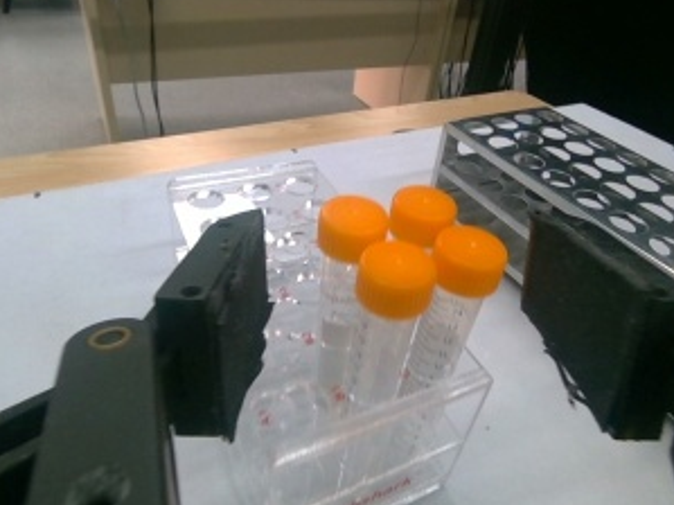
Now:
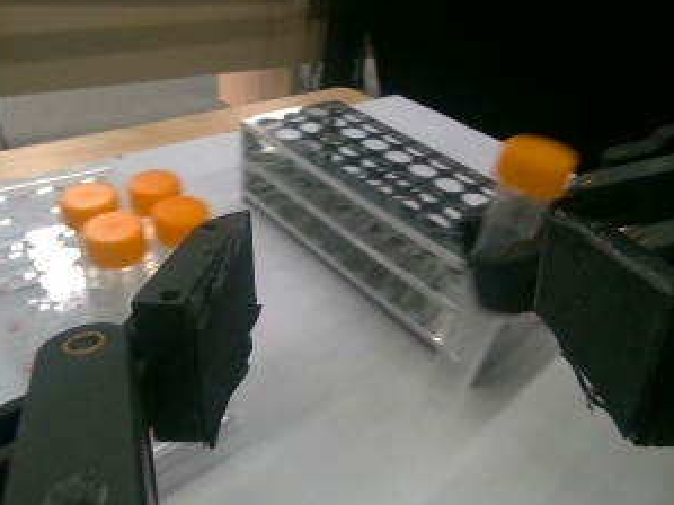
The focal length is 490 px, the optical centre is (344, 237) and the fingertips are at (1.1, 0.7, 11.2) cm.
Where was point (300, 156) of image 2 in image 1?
[521, 170]
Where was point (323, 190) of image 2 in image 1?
[535, 206]
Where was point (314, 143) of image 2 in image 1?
[537, 156]
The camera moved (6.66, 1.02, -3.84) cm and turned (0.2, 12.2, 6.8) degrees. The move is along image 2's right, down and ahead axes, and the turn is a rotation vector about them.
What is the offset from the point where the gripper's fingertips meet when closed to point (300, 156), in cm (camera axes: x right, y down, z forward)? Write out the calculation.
In image 1: (521, 170)
Lens distortion: small
Corrected for the turn = (521, 170) rotated by (-0.2, -12.2, -6.8) degrees = (402, 162)
Parallax in x = 402 − 300 = 102 px
Pixels from centre = 402 − 344 = 58 px
Depth = (focal length × move right − pixels from centre × move ahead) / parallax = (490 × 6.66 − 58 × (-3.84)) / 102 = (3263.4 − (-222.72)) / 102 = 3486.12 / 102 = 34.2 cm
Right of the camera = (x − centre x) × depth / focal length = (300 − 344) × 34.2 / 490 = -3.1 cm
Down from the camera = (y − centre y) × depth / focal length = (156 − 237) × 34.2 / 490 = -5.7 cm
From the fingertips = (right, down, depth) − fingertips = (-3.1, -5.7, 34.2) − (1.1, 0.7, 11.2) = (-4.2, -6.4, 23.0) cm
If I closed now, would that point be between the fingertips? no
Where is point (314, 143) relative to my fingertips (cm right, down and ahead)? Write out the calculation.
In image 1: (537, 156)
Lens distortion: small
Corrected for the turn = (537, 156) rotated by (-0.2, -12.2, -6.8) degrees = (414, 147)
Parallax in x = 414 − 314 = 100 px
Pixels from centre = 414 − 344 = 70 px
Depth = (focal length × move right − pixels from centre × move ahead) / parallax = (490 × 6.66 − 70 × (-3.84)) / 100 = (3263.4 − (-268.8)) / 100 = 3532.2 / 100 = 35.3 cm
Right of the camera = (x − centre x) × depth / focal length = (314 − 344) × 35.3 / 490 = -2.2 cm
Down from the camera = (y − centre y) × depth / focal length = (143 − 237) × 35.3 / 490 = -6.8 cm
From the fingertips = (right, down, depth) − fingertips = (-2.2, -6.8, 35.3) − (1.1, 0.7, 11.2) = (-3.3, -7.5, 24.1) cm
If I closed now, would that point be between the fingertips? no
